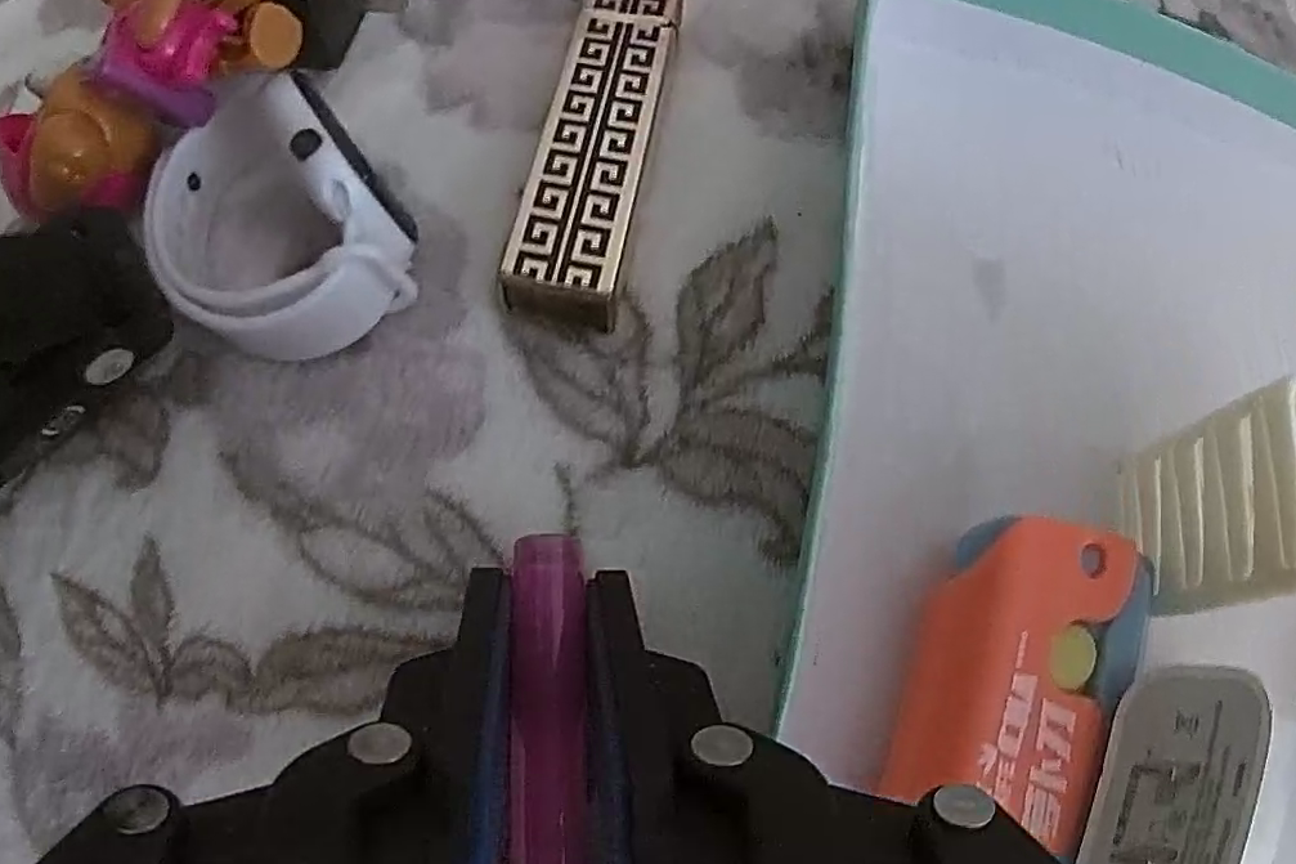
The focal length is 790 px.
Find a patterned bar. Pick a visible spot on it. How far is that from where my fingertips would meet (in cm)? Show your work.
Where the fingertips would meet: at (544, 601), depth ≈ 12.9 cm
Patterned bar: at (563, 258), depth ≈ 13.3 cm
Ahead = object depth − fingertip depth = 13.3 − 12.9 = 0.4 cm
Right of the fingertips ≈ 0.3 cm
Down from the fingertips ≈ -5.8 cm
Straight-line distance = √(ahead² + right² + down²) = √(0.4² + 0.3² + (-5.8)²) = 5.8 cm
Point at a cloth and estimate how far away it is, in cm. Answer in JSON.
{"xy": [205, 589], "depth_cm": 13.5}
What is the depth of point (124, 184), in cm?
15.0
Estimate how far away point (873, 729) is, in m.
0.11
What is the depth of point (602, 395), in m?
0.14
